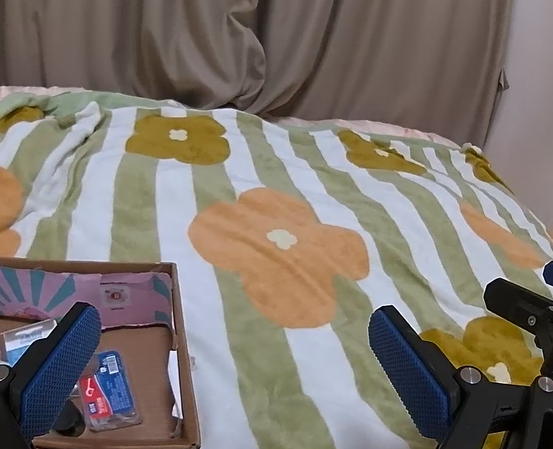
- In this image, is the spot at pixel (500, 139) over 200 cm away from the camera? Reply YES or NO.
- NO
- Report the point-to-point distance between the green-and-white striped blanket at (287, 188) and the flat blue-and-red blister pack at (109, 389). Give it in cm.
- 49.3 cm
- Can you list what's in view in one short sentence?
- I can see a striped, flowered blanket, an open box holding a few small packaged items, a curtain, and black gripper fingers with blue pads.
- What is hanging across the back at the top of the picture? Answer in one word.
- Curtain
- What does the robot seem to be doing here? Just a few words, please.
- Possibly reaching toward a box of items
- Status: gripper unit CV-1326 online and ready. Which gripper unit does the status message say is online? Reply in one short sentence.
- The gripper unit online is CV-1326.
